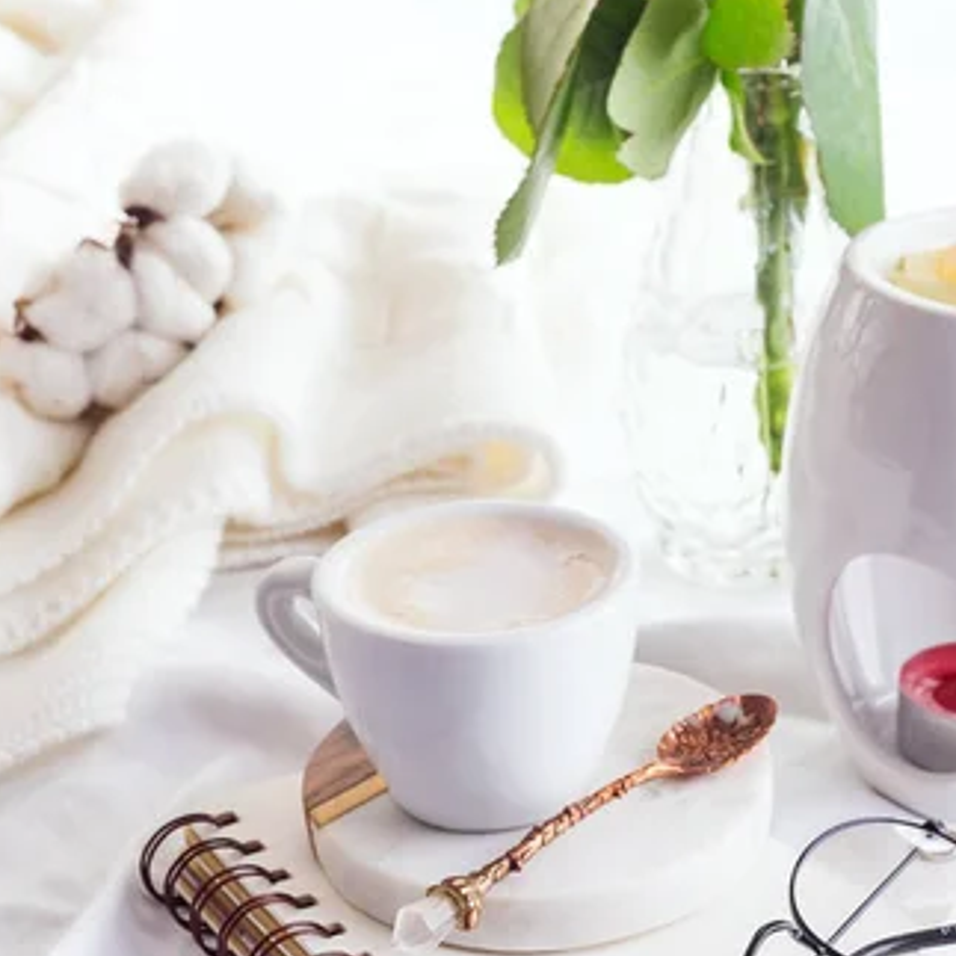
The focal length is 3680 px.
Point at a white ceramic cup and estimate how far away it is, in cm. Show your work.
Location: (466, 682)
Edges: (258, 611), (611, 729)
Apparent span = √((611 - 258)² + (729 - 611)²) = 372 px
Physical span ≈ 8.8 cm
Depth = focal length × physical span / apparent span = 3680 × 8.8 / 372 = 87.1 cm
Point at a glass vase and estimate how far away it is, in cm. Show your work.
Location: (726, 335)
Edges: (697, 578), (762, 75)
Apparent span = √((762 - 697)² + (578 - 75)²) = 507 px
Physical span ≈ 14.3 cm
Depth = focal length × physical span / apparent span = 3680 × 14.3 / 507 = 103.8 cm
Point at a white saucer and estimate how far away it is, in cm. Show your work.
Location: (584, 862)
Edges: (341, 892), (768, 803)
Apparent span = √((768 - 341)² + (892 - 803)²) = 436 px
Physical span ≈ 10.3 cm
Depth = focal length × physical span / apparent span = 3680 × 10.3 / 436 = 86.9 cm
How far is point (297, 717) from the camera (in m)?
0.991
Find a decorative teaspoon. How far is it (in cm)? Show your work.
Location: (670, 762)
Edges: (392, 939), (771, 699)
Apparent span = √((771 - 392)² + (939 - 699)²) = 449 px
Physical span ≈ 11.0 cm
Depth = focal length × physical span / apparent span = 3680 × 11.0 / 449 = 90.2 cm
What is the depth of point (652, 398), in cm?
105.7
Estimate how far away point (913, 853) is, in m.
0.893
